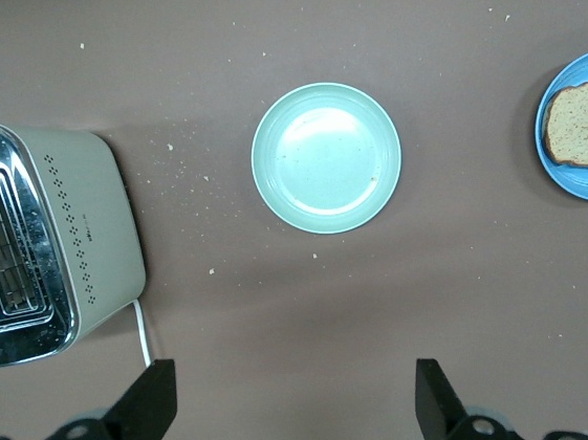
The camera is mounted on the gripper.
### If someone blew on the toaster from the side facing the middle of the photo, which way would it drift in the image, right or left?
left

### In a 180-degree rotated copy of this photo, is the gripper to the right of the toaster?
no

